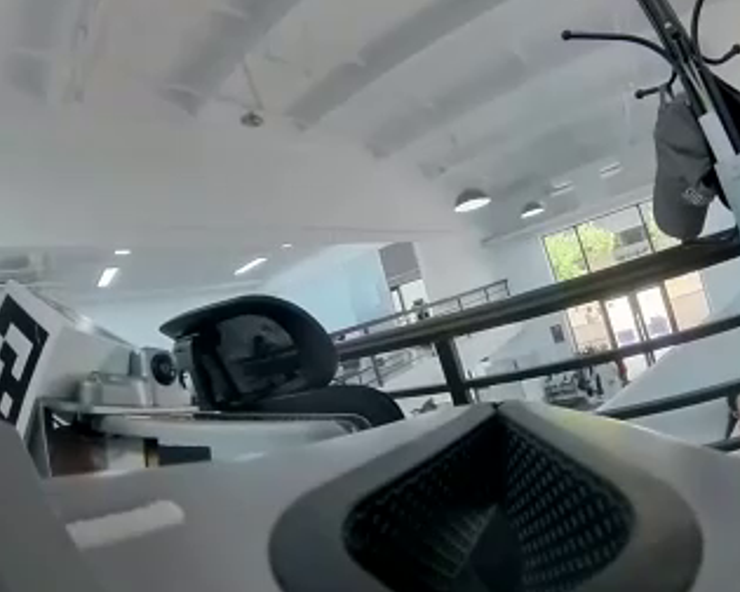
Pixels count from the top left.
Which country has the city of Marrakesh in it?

Morocco

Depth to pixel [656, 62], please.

Pixel [656, 62] sits 284 cm from the camera.

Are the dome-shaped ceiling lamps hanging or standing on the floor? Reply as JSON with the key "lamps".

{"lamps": "hanging"}

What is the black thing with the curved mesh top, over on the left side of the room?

It looks like an office chair with a headrest.

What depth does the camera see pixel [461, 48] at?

The estimated depth of pixel [461, 48] from the camera is 308 cm.

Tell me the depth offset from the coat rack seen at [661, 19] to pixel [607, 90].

The distance from the camera to pixel [607, 90] minus the distance to the coat rack seen at [661, 19] comes out to 315 cm.

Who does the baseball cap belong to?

The photo can't tell me who owns the cap.

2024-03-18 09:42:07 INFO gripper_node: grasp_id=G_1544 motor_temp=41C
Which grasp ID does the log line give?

G_1544

